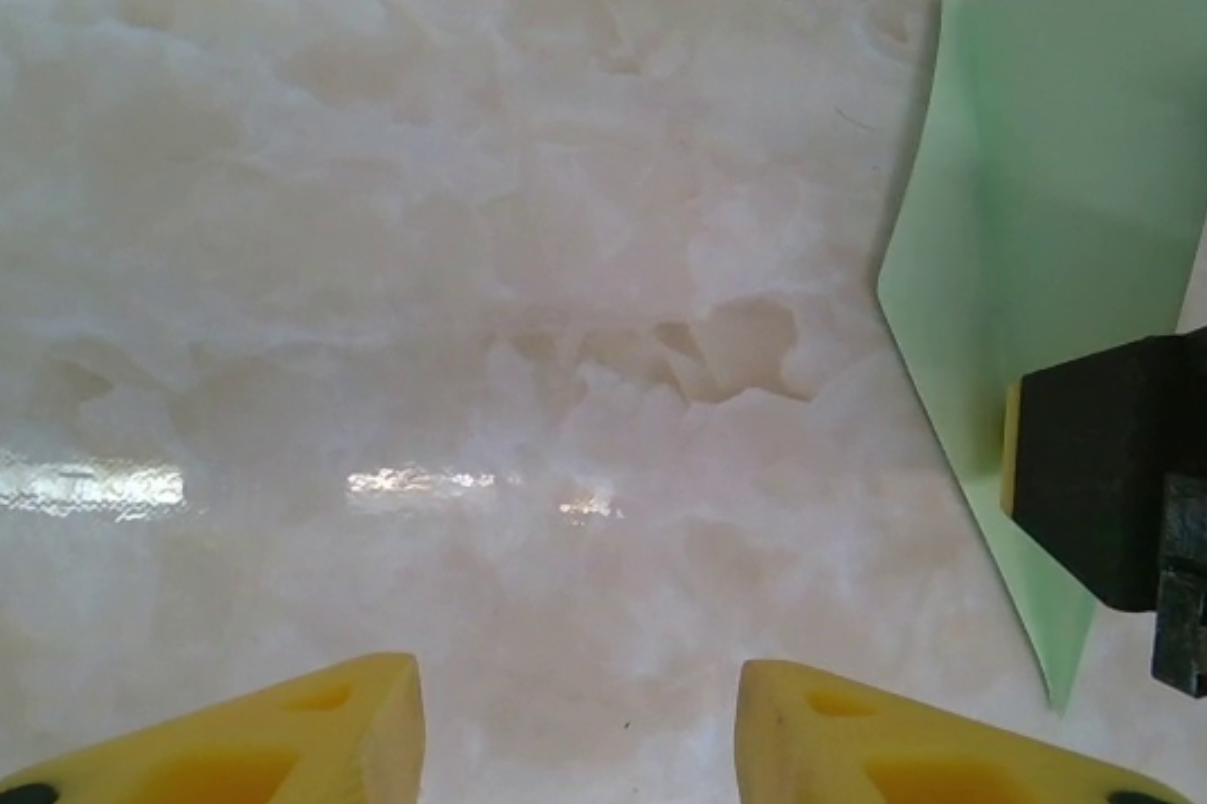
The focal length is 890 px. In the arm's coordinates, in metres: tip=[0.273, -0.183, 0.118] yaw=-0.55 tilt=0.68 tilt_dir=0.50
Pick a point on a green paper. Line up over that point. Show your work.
Green paper: at (987, 262)
Where the gripper would land: (397, 588)
Gap right in the picture ≈ 0.164 m
Gap up in the picture ≈ 0.086 m
Picture right, in the arm's axes = (cos(yaw), sin(yaw)) = (cos(-0.55), sin(-0.55)) = (0.853, -0.523)
Picture up, in the arm's axes = (-sin(yaw), cos(yaw)) = (0.523, 0.853)
Move = gap right × picture right + gap up × picture up = 0.164 × (0.853, -0.523) + 0.086 × (0.523, 0.853) = (0.185, -0.012) m
Target = tip + move = (0.273, -0.183) + (0.185, -0.012) = (0.458, -0.195) m
Distance to move = √(0.185² + (-0.012)²) = 0.185 m
Already lined up (within 0.02 m)? 0.185 ≥ 0.02, so no
